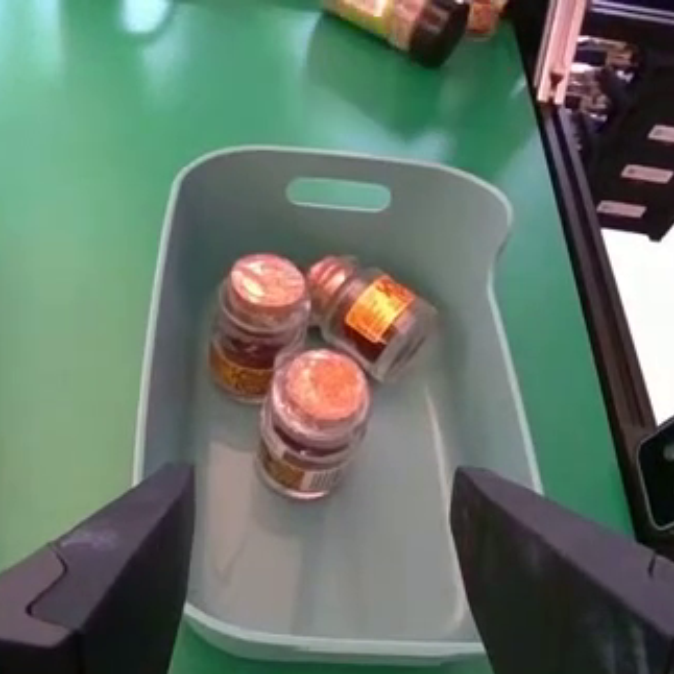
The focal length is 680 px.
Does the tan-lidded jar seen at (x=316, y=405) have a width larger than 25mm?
yes

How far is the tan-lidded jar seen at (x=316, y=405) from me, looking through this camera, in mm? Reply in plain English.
Close to 239mm.

